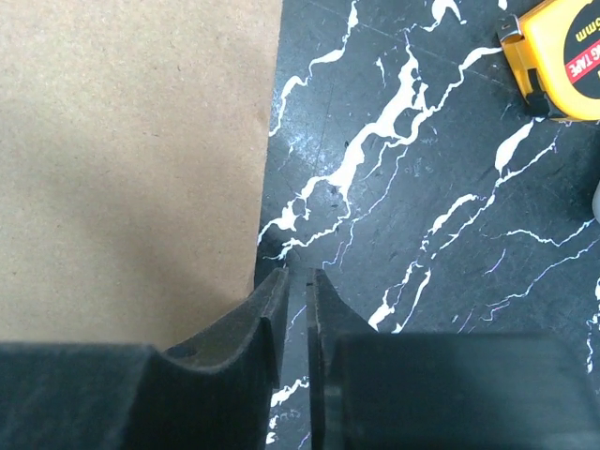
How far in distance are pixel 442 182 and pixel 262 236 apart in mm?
85

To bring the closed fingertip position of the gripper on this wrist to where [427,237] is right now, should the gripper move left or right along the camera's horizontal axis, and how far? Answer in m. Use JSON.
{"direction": "right", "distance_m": 0.061}

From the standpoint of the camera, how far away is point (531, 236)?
0.648 ft

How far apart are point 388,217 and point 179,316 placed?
3.89 inches

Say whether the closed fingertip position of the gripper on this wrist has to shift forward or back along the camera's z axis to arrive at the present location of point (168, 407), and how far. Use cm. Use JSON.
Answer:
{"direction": "back", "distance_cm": 10.7}

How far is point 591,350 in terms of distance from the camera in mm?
221

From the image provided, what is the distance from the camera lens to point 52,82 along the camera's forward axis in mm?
143

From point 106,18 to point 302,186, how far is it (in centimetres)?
9.2

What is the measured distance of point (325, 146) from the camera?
0.169 metres

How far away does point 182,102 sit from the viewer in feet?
0.501

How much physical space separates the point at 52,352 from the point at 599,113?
206 millimetres

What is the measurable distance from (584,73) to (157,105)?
0.170 metres

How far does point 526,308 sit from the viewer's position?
0.206 metres

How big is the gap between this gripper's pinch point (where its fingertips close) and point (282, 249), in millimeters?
28

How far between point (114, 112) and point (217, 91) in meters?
0.037

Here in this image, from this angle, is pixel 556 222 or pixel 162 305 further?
pixel 556 222

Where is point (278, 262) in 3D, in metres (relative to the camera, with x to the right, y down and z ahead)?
(-0.009, 0.016, 0.176)

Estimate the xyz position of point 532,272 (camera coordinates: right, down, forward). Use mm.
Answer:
(119, 24, 202)

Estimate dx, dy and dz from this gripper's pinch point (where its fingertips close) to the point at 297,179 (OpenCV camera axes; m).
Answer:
(0.001, -0.038, 0.021)

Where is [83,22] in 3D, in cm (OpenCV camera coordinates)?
(-7.4, -6.9, 14.1)

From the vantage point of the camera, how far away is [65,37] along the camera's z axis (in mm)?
141

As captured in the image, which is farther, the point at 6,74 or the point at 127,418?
the point at 6,74

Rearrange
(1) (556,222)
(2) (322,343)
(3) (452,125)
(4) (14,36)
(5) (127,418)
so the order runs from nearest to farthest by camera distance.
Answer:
(5) (127,418) → (2) (322,343) → (4) (14,36) → (3) (452,125) → (1) (556,222)

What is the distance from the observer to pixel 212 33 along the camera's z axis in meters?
0.150

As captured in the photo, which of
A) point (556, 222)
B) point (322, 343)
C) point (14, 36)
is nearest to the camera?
point (322, 343)

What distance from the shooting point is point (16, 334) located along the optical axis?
156mm
